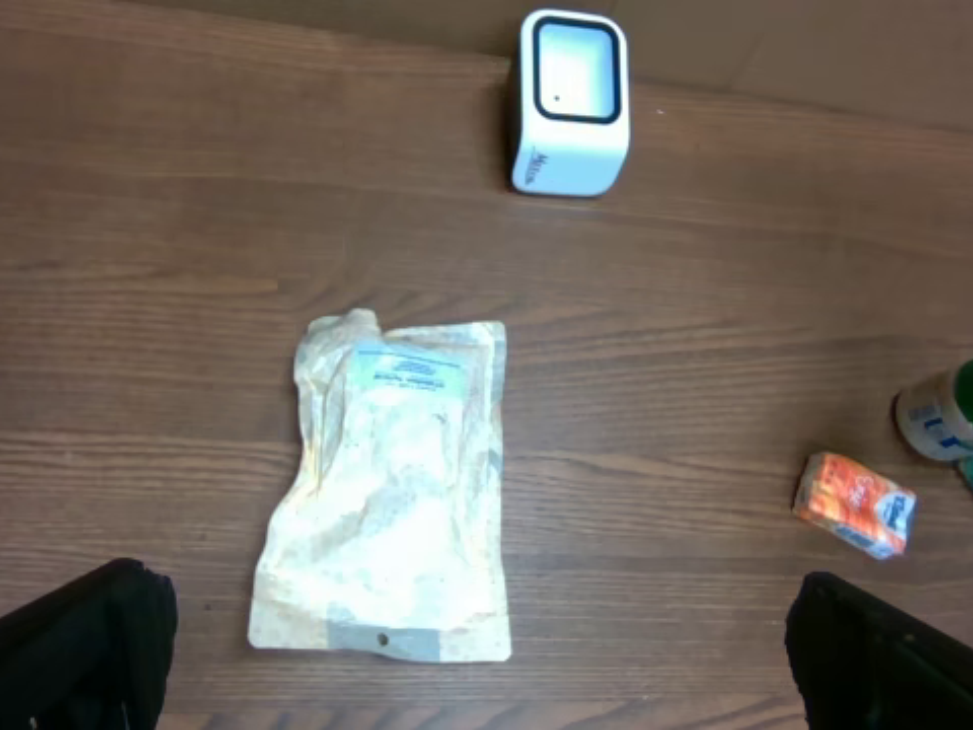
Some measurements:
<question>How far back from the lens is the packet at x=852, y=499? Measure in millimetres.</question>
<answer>Approximately 480 mm.</answer>
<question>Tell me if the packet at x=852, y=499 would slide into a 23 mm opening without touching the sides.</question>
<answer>No</answer>
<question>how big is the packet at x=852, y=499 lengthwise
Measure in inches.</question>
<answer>Approximately 3 in.</answer>
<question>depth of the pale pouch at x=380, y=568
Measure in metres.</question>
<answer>I'd say 0.40 m.</answer>
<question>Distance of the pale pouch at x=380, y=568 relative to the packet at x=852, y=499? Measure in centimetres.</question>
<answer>Around 35 cm.</answer>
